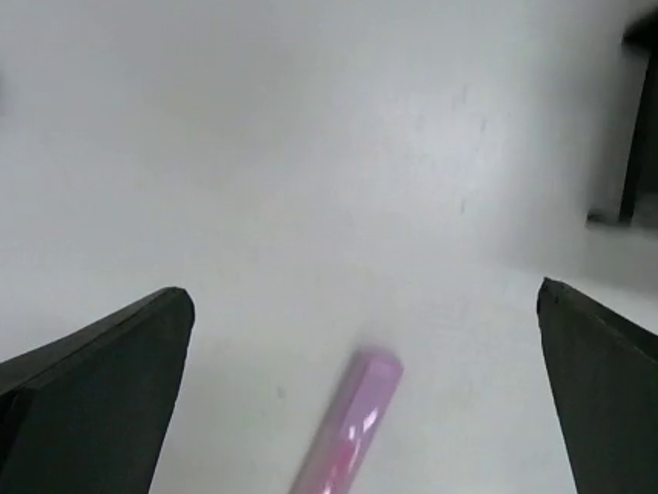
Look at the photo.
Q1. what depth is the purple highlighter located at 335,485 at
Report lengths in mm. Return JSON.
A1. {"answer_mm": 307}

Q2. If I'm looking through this camera, how far away is the spot at 34,79 in mm? Return JSON.
A2. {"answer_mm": 301}

Q3. Checking: how far is the spot at 370,186 from my camera right now in mm? Return JSON.
A3. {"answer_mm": 310}

Q4. What's the distance to the spot at 203,69 from the camera position in mm? Return JSON.
A4. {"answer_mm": 305}

Q5. The spot at 275,197 — depth in mm? Return JSON.
A5. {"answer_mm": 307}

Q6. Estimate the real-world distance between the spot at 640,298 and the purple highlighter located at 335,485. Report lengths in mm. Return JSON.
A6. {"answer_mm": 190}

Q7. how far away is the spot at 648,184 from the camera in this shot
Report lengths in mm. Return JSON.
A7. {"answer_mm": 280}

